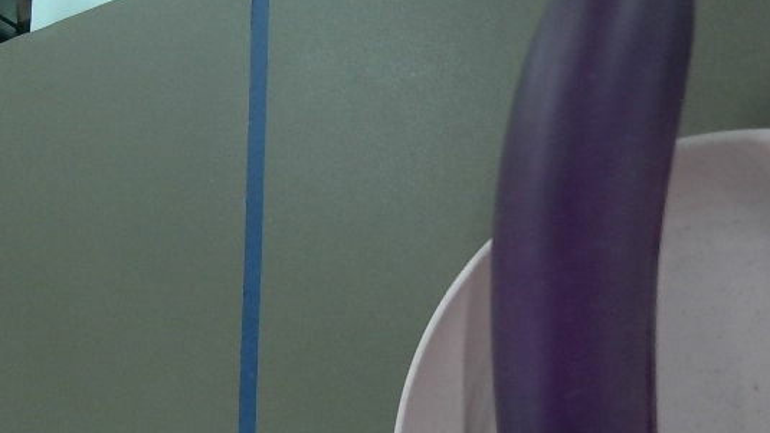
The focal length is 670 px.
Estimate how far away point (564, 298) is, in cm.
15.3
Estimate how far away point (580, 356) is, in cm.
15.4
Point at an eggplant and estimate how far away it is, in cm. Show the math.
Pixel: (599, 95)
Opposite edges: (492, 266), (656, 274)
Apparent size = √((656 − 492)² + (274 − 266)²) = 164 px
Physical size ≈ 4.0 cm
Distance from the camera = focal length × physical size / apparent size = 670 × 4.0 / 164 = 16.3 cm
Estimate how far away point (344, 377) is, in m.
0.264
